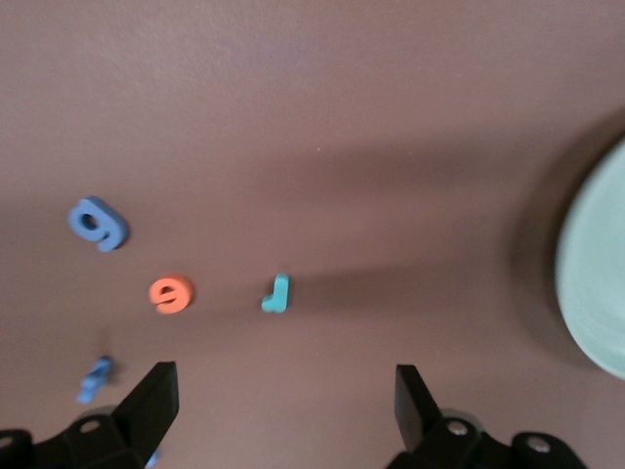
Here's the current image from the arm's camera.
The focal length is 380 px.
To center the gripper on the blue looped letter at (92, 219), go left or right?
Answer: left
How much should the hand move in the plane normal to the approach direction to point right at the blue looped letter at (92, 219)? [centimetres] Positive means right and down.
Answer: [-13.1, -6.1]
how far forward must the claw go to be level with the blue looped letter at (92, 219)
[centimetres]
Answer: 8.5
